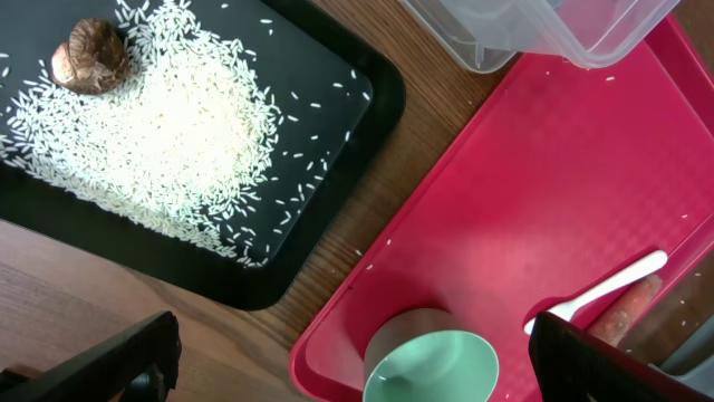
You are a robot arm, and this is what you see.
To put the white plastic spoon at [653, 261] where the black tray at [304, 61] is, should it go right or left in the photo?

left

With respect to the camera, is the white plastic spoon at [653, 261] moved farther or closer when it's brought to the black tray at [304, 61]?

closer

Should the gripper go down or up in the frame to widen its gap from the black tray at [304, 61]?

down

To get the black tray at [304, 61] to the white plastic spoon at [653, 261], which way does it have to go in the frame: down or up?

down

